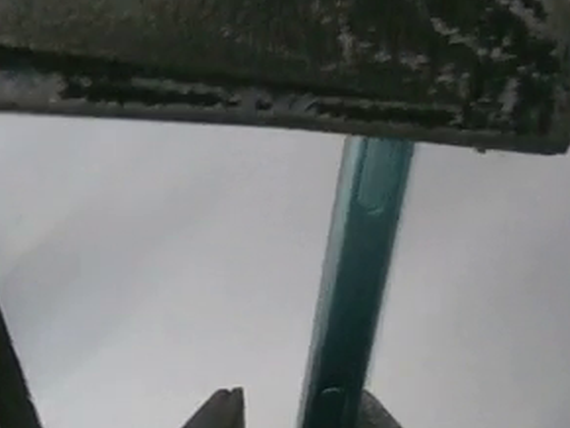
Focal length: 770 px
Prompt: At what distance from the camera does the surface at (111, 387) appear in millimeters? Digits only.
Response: 396

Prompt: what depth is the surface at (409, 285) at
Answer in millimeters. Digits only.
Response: 345

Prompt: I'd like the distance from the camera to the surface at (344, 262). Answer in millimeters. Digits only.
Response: 100

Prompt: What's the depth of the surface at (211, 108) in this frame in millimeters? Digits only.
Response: 75

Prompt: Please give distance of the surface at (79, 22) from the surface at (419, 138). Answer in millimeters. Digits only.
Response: 34

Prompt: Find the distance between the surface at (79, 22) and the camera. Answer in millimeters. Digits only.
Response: 74

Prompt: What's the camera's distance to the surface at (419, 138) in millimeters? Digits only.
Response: 79

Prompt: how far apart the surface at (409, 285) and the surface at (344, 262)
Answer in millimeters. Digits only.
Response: 251

